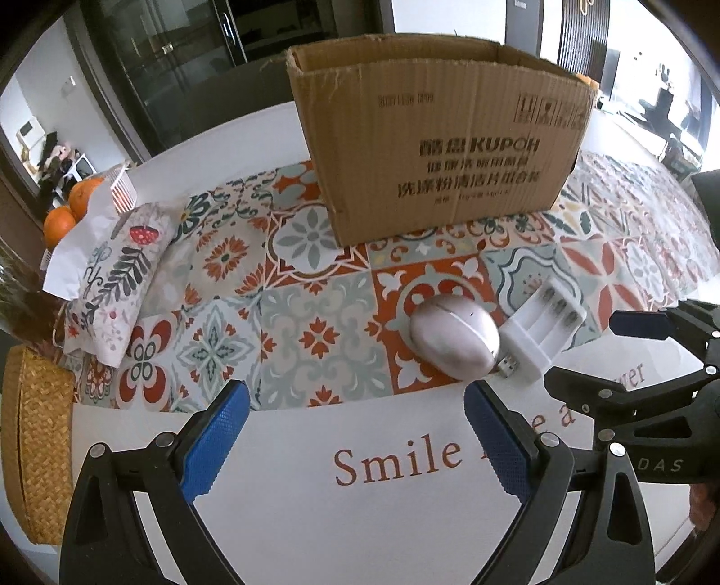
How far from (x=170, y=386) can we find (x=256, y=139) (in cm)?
39.7

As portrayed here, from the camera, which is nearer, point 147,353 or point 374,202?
point 374,202

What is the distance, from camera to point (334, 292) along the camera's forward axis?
21.5 cm

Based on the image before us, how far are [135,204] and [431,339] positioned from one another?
540 millimetres

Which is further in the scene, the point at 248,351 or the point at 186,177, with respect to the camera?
the point at 186,177

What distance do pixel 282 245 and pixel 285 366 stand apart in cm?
11.4

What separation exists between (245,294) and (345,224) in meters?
0.104

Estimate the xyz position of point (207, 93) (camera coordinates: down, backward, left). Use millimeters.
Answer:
(-506, -439, 357)

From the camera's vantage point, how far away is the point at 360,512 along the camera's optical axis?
0.454ft

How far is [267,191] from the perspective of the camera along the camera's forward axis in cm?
29.3

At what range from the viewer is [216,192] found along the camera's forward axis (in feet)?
1.029

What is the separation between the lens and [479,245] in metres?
0.218

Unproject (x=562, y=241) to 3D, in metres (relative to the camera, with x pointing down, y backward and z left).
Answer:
(-0.064, -0.212, -0.202)

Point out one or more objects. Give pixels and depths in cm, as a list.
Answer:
- white round table (279, 518): 14.0 cm
- open brown corrugated cardboard box (450, 148): 15.5 cm

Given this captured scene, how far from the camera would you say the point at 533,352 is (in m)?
0.156

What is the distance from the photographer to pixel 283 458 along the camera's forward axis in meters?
0.160

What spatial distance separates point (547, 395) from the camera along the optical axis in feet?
0.505

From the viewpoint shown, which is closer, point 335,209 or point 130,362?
point 335,209
